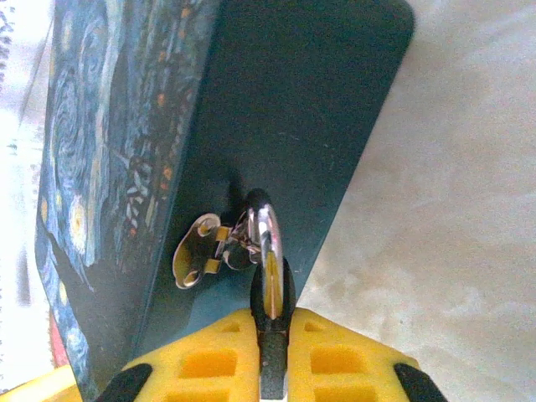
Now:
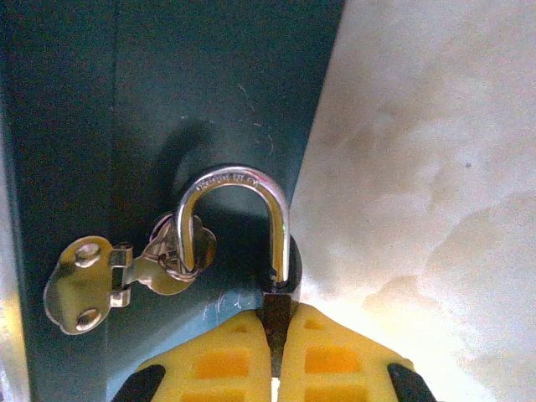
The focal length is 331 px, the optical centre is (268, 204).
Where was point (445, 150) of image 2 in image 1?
[387, 309]
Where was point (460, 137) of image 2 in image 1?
[395, 304]
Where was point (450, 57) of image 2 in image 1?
[389, 253]
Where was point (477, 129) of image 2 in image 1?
[405, 301]
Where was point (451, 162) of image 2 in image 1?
[391, 317]
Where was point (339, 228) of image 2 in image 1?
hidden
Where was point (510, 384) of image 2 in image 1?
out of view
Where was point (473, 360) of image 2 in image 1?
out of view
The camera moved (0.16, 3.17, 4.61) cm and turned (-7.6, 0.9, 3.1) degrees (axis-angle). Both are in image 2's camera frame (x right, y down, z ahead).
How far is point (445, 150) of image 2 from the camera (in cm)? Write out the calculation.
Same point in image 1: (387, 309)
Lens distortion: small
With the camera's turn undone = (387, 309) rotated by (7.6, -0.9, -3.1) degrees = (382, 256)
Parallax in y = 256 - 150 = 106 px
Pixels from centre = 256 - 204 = 52 px
Depth = (focal length * move down - pixels from centre * move ahead) / parallax = (331 * 3.17 - 52 * 4.61) / 106 = (1049.27 - 239.72) / 106 = 809.55 / 106 = 7.6 cm
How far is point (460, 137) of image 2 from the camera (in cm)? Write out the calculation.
Same point in image 1: (395, 304)
Lens distortion: small
With the camera's turn undone = (395, 304) rotated by (7.6, -0.9, -3.1) degrees = (389, 251)
Parallax in y = 251 - 137 = 114 px
Pixels from centre = 251 - 204 = 47 px
Depth = (focal length * move down - pixels from centre * move ahead) / parallax = (331 * 3.17 - 47 * 4.61) / 114 = (1049.27 - 216.67) / 114 = 832.6 / 114 = 7.3 cm
